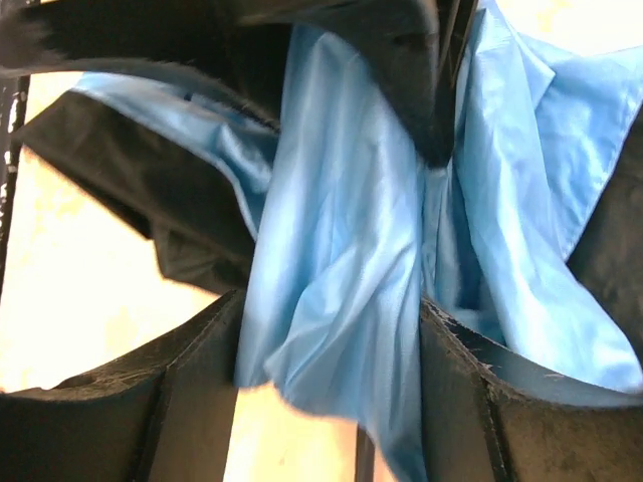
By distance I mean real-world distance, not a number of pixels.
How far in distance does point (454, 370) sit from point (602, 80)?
0.111m

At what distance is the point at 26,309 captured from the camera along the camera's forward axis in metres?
0.257

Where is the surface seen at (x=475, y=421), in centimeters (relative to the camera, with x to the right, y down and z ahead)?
(2.5, 3.0, 7.1)

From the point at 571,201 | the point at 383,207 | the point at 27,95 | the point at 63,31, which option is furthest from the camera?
the point at 27,95

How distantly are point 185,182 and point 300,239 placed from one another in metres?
0.048

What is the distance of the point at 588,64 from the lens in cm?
13.9

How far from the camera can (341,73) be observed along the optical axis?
0.123 m

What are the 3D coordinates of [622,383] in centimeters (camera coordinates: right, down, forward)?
(8.0, 3.8, 11.3)

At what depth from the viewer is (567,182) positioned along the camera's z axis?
147 mm

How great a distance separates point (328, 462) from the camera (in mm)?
207

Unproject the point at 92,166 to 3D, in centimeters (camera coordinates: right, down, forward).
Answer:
(-6.7, -2.2, 12.9)

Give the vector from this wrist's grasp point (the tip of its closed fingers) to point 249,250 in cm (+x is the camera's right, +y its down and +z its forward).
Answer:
(-2.6, -2.5, 0.6)

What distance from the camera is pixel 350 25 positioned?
3.35 inches

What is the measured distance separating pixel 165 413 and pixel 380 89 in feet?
0.298

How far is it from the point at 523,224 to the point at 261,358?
0.080 metres

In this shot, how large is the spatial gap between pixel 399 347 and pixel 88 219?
0.202 metres

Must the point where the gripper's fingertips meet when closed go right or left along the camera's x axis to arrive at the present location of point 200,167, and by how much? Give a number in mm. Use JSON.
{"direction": "left", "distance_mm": 41}

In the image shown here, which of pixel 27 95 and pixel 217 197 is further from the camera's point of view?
pixel 27 95

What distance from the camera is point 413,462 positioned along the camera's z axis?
0.114m

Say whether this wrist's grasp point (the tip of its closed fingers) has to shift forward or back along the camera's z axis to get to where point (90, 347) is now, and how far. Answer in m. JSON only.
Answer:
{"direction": "forward", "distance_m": 0.097}

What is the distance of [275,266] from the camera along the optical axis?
4.75 inches

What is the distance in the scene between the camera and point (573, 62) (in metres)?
0.141

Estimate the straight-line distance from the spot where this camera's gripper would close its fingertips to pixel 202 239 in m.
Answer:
0.050

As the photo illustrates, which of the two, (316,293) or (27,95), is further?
(27,95)

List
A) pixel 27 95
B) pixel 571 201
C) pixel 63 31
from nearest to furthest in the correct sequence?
pixel 63 31
pixel 571 201
pixel 27 95

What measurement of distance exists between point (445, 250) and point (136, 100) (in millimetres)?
104

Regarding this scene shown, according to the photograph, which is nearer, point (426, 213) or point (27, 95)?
point (426, 213)
